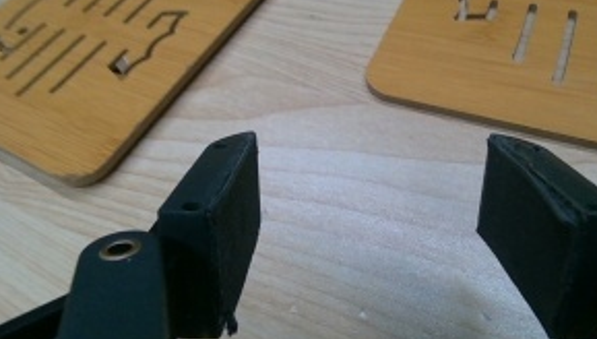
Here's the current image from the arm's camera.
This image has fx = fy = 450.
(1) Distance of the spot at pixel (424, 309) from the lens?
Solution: 4.9 in
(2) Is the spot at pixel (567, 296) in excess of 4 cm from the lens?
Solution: yes
